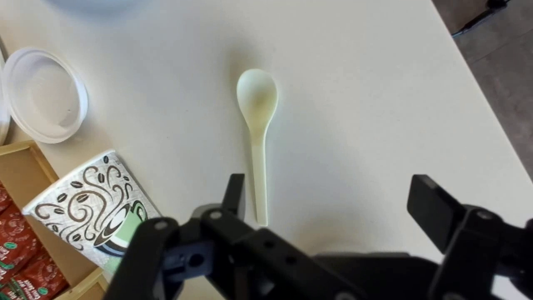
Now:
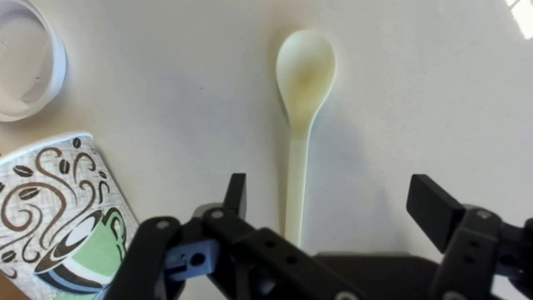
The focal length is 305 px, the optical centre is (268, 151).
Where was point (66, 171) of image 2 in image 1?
[103, 181]
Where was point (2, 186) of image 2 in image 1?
[66, 195]
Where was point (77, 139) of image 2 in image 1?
[106, 156]
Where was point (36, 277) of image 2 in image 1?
[95, 248]
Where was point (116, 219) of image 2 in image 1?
[140, 208]
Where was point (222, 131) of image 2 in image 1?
[205, 141]
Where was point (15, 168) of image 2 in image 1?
[71, 183]
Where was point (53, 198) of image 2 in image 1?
[97, 199]
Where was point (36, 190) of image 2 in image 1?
[86, 195]
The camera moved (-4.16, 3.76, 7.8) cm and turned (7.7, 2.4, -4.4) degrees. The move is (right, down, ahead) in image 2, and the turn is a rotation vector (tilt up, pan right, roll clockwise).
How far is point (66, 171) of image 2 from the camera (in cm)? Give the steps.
In image 1: (103, 181)
Lens distortion: small
Without the rotation = (103, 181) rotated by (-7.7, -2.4, 4.4) degrees = (79, 210)
Parallax in y = 210 - 171 = 39 px
Pixels from centre = 210 - 151 = 59 px
Depth = (focal length * move down - pixels from centre * move ahead) / parallax = (305 * 3.76 - 59 * 7.8) / 39 = (1146.8 - 460.2) / 39 = 686.6 / 39 = 17.6 cm
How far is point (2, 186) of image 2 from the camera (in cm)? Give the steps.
In image 1: (66, 195)
Lens distortion: small
Without the rotation = (66, 195) rotated by (-7.7, -2.4, 4.4) degrees = (37, 223)
Parallax in y = 223 - 186 = 37 px
Pixels from centre = 223 - 151 = 72 px
Depth = (focal length * move down - pixels from centre * move ahead) / parallax = (305 * 3.76 - 72 * 7.8) / 37 = (1146.8 - 561.6) / 37 = 585.2 / 37 = 15.8 cm
